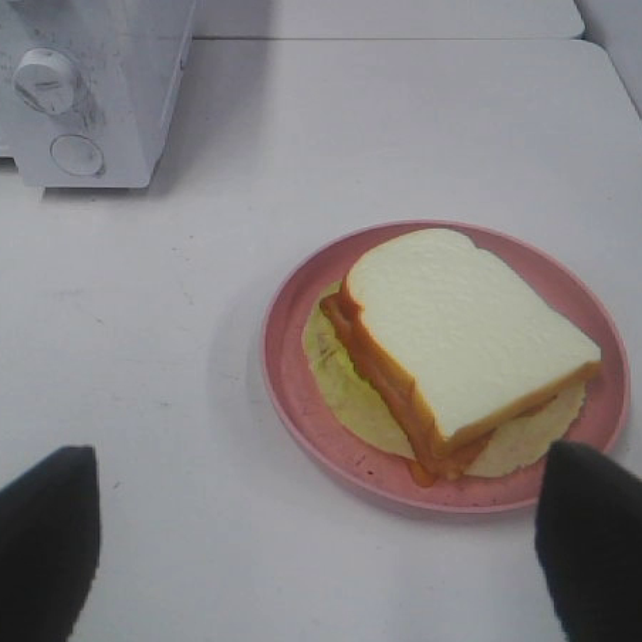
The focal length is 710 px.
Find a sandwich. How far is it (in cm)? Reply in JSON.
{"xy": [472, 365], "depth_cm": 37.1}
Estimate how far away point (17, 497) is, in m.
0.095
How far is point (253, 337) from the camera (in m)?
0.452
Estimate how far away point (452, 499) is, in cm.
37.2
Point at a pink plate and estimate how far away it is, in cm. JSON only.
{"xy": [368, 469], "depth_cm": 38.4}
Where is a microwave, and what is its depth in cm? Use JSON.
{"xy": [61, 85], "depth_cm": 44.1}
